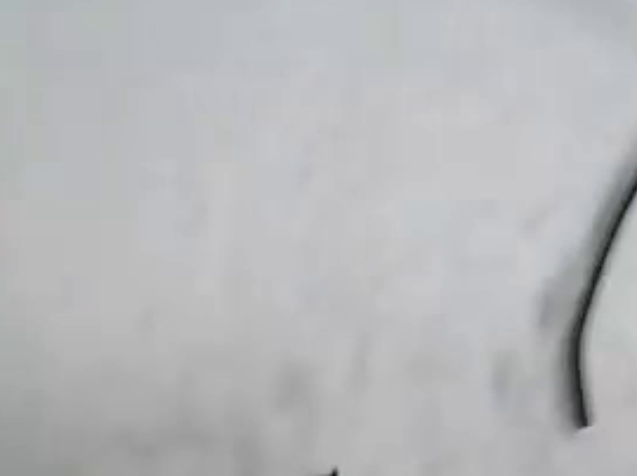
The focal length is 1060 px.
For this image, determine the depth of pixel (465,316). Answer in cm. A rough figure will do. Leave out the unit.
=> 27
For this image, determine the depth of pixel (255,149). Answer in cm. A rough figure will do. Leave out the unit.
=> 30
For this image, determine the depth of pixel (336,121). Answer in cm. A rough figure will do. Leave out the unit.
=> 30
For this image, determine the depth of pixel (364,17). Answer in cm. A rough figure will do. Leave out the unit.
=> 31
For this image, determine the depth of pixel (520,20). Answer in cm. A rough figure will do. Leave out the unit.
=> 31
